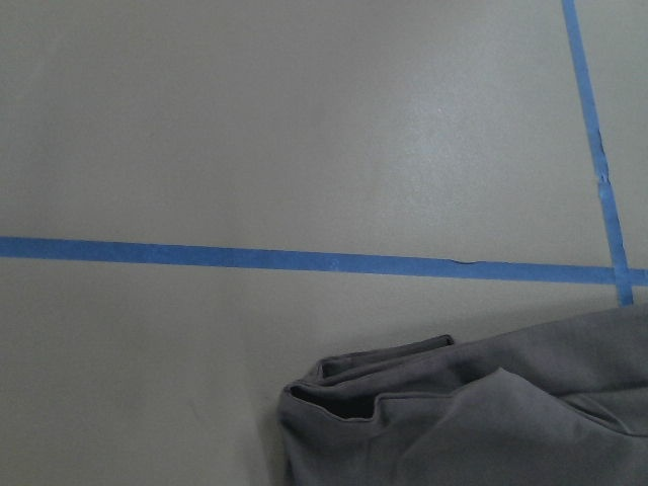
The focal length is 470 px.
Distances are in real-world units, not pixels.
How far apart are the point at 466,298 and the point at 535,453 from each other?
8.1 cm

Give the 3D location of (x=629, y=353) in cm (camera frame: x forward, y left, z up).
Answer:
(25.5, -16.6, -5.9)

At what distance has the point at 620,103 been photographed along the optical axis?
306mm

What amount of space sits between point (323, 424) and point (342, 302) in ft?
0.195

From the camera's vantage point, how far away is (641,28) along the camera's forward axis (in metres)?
0.330

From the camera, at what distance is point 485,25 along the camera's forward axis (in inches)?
12.12

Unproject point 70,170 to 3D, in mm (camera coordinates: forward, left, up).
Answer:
(239, 129, 38)

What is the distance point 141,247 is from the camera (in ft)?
0.766

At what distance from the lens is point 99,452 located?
20.5cm

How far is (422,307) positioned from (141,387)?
14.2cm

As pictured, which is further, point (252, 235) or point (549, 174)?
point (549, 174)

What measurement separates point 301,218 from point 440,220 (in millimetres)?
78

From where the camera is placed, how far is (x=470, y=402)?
226mm

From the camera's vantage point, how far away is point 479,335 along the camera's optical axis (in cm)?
24.6

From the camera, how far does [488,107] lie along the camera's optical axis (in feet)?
0.948

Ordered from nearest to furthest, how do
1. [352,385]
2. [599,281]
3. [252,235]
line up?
[352,385]
[252,235]
[599,281]

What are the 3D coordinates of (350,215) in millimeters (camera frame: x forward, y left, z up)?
(255, -14, 17)

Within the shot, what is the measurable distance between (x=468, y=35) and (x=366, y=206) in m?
0.141

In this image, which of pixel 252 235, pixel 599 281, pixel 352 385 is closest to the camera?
pixel 352 385

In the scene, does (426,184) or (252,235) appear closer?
(252,235)

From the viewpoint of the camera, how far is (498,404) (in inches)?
8.95

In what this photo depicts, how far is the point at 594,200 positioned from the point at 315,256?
17.3cm

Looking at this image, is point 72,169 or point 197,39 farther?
point 197,39
